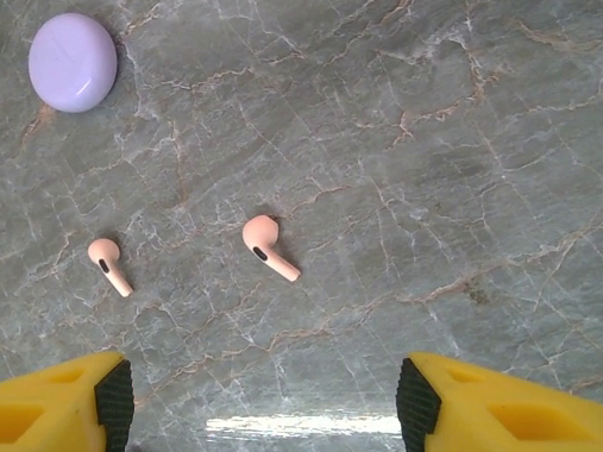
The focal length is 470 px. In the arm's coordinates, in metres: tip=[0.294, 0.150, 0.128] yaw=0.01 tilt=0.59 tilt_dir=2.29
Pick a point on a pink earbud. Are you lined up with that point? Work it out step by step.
Pink earbud: at (259, 231)
Going straight down, the gripper lands at: (370, 276)
Offset right in the image: about -0.046 m
Offset up in the image: about 0.018 m
Image right, in the arm's axes = (cos(yaw), sin(yaw)) = (cos(0.01), sin(0.01)) = (1.000, 0.010)
Image up, in the arm's axes = (-sin(yaw), cos(yaw)) = (-0.010, 1.000)
Move = offset right * image right + offset up * image up = -0.046 * (1.000, 0.010) + 0.018 * (-0.010, 1.000) = (-0.046, 0.018) m
New position = tip + move = (0.294, 0.150) + (-0.046, 0.018) = (0.248, 0.168) m
Length of the move = sqrt((-0.046)^2 + 0.018^2) = 0.049 m
Lined up (within 0.02 m)? 0.049 >= 0.02, so no
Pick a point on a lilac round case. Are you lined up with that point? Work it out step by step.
Lilac round case: at (71, 56)
Going straight down, the gripper lands at: (370, 276)
Offset right in the image: about -0.140 m
Offset up in the image: about 0.101 m
Image right, in the arm's axes = (cos(yaw), sin(yaw)) = (cos(0.01), sin(0.01)) = (1.000, 0.010)
Image up, in the arm's axes = (-sin(yaw), cos(yaw)) = (-0.010, 1.000)
Move = offset right * image right + offset up * image up = -0.140 * (1.000, 0.010) + 0.101 * (-0.010, 1.000) = (-0.141, 0.100) m
New position = tip + move = (0.294, 0.150) + (-0.141, 0.100) = (0.153, 0.250) m
Length of the move = sqrt((-0.141)^2 + 0.100^2) = 0.173 m
Lined up (within 0.02 m)? 0.173 >= 0.02, so no
